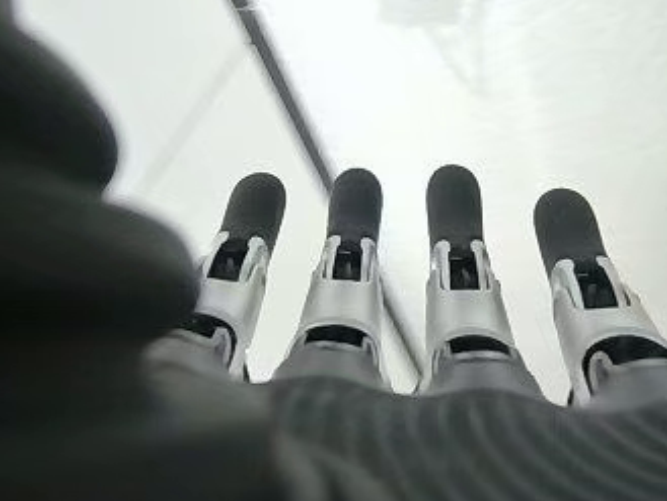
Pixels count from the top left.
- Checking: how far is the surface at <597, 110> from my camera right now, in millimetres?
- Approx. 590 millimetres
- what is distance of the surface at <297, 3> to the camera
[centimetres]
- Approx. 56.7 centimetres
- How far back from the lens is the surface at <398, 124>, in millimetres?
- Approx. 637 millimetres
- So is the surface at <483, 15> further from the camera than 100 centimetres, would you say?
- No
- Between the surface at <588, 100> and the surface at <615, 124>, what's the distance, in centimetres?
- Approx. 4.1 centimetres
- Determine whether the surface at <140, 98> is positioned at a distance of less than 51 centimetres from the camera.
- Yes
